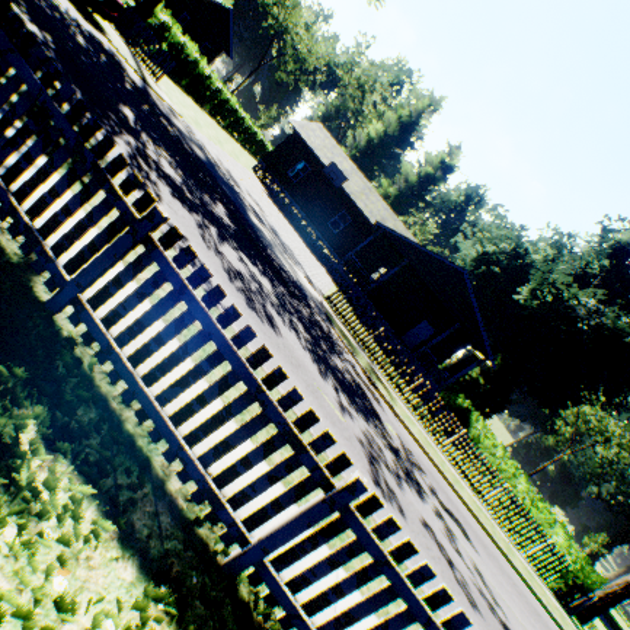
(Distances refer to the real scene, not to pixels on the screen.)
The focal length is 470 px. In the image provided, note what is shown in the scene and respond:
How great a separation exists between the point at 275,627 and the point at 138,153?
8.70m

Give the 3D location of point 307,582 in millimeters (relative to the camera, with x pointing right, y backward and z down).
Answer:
(-86, -3745, 1997)

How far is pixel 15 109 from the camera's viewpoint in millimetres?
3518

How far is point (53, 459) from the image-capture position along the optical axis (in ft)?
9.34

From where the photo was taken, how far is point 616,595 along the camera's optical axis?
21.6 meters

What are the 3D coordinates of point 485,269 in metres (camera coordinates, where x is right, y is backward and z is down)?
(15.29, -44.88, -4.37)

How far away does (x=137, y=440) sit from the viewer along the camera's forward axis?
12.1ft

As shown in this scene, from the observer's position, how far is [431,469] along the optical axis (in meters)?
15.3

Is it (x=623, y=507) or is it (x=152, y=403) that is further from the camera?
(x=623, y=507)

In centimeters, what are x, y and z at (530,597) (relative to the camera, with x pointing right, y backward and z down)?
(620, -1561, 823)

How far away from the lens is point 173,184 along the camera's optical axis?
1018cm

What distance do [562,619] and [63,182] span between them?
20422 mm

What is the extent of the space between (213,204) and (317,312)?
547 cm

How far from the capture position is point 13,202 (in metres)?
3.57

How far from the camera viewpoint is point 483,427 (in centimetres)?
3331

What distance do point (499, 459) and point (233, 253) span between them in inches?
946

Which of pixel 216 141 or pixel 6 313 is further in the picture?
pixel 216 141

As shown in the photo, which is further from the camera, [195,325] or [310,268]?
[310,268]

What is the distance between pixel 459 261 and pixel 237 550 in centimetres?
5451

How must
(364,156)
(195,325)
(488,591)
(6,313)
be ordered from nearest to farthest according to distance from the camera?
(6,313) < (195,325) < (488,591) < (364,156)

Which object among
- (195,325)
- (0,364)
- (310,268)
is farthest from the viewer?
(310,268)

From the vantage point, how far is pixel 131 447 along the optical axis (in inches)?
141

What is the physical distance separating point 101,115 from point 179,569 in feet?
28.2
